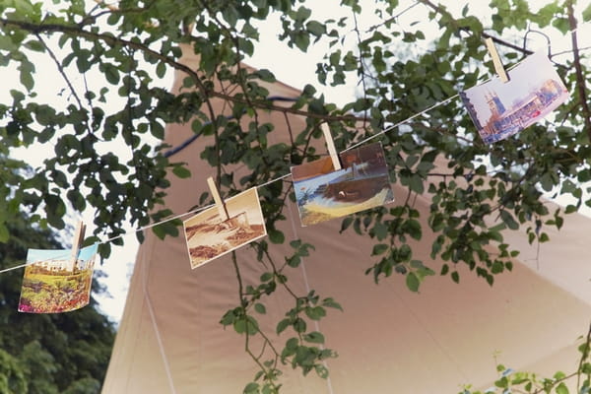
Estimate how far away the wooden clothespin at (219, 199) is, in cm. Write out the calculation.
Edges: (209, 177), (226, 220)
Real size ~ 7.1 cm
Apparent size = sqrt((226 - 209)**2 + (220 - 177)**2) = 46 px
Focal length ~ 1750 px
Depth = focal length * real size / apparent size = 1750 * 7.1 / 46 = 270.1 cm
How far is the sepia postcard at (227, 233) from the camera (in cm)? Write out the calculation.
Edges: (186, 246), (262, 210)
Real size ~ 13.0 cm
Apparent size = sqrt((262 - 186)**2 + (246 - 210)**2) = 84 px
Depth = focal length * real size / apparent size = 1750 * 13.0 / 84 = 270.8 cm
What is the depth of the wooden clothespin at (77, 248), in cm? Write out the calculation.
Edges: (82, 221), (71, 270)
Real size ~ 7.8 cm
Apparent size = sqrt((82 - 71)**2 + (270 - 221)**2) = 50 px
Depth = focal length * real size / apparent size = 1750 * 7.8 / 50 = 273.0 cm
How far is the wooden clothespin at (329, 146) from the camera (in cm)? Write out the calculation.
Edges: (323, 122), (338, 170)
Real size ~ 7.4 cm
Apparent size = sqrt((338 - 323)**2 + (170 - 122)**2) = 50 px
Depth = focal length * real size / apparent size = 1750 * 7.4 / 50 = 259.0 cm
